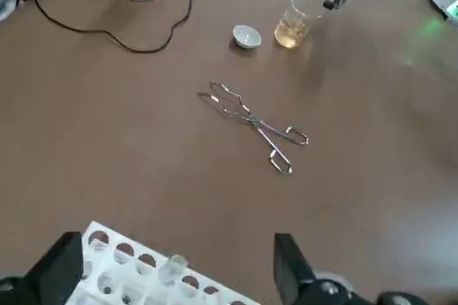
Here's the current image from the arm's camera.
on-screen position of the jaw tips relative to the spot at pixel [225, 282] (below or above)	above
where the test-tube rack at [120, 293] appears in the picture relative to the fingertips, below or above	below
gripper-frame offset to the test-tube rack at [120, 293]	3.1 in to the left; 5.9 in down; 7.0 in forward
